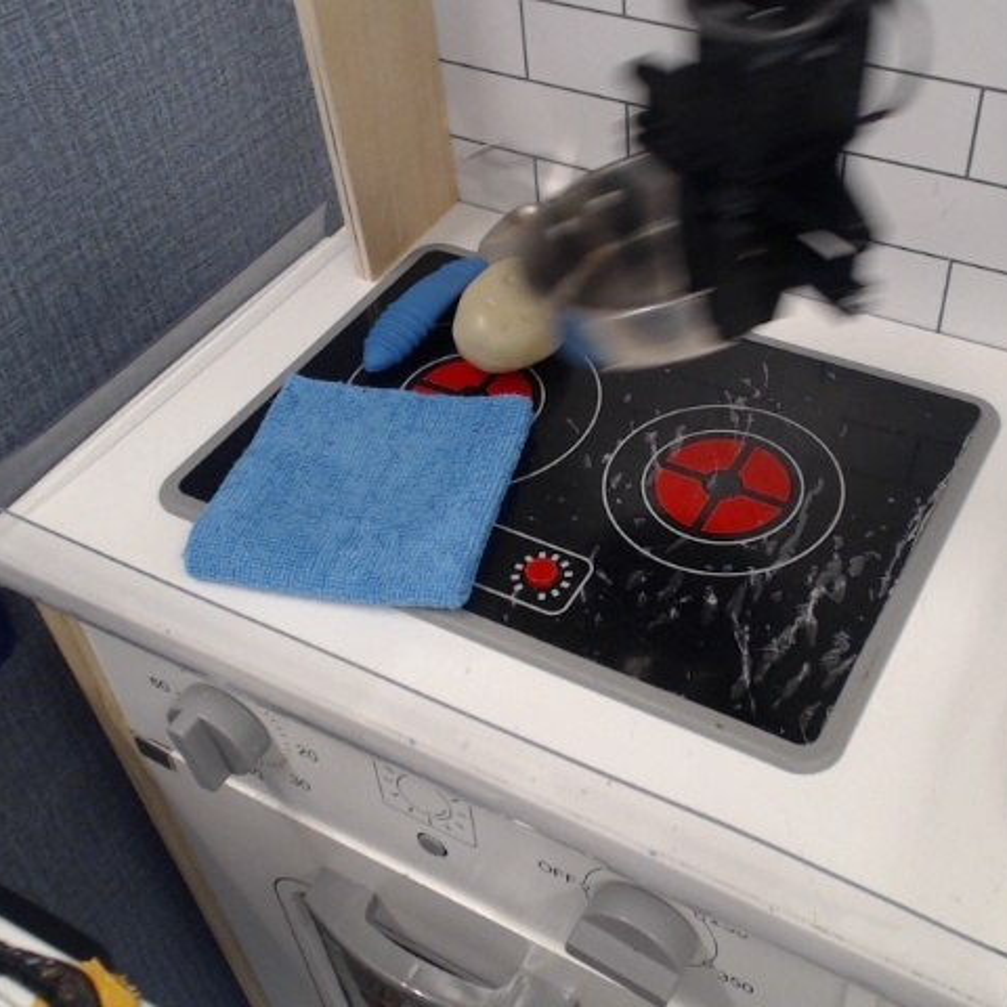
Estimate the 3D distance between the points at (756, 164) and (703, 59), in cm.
3.1
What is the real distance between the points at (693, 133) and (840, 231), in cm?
5.5
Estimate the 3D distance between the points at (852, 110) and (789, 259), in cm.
4.6
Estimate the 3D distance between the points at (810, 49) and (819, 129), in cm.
2.8
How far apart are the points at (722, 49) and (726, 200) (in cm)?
6.1
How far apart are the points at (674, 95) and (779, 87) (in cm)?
5.2
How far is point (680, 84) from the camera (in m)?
0.385
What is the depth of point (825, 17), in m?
0.326
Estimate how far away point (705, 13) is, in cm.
32.6
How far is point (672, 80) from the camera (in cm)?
38.6
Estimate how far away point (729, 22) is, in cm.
32.3
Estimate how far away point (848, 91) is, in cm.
35.6
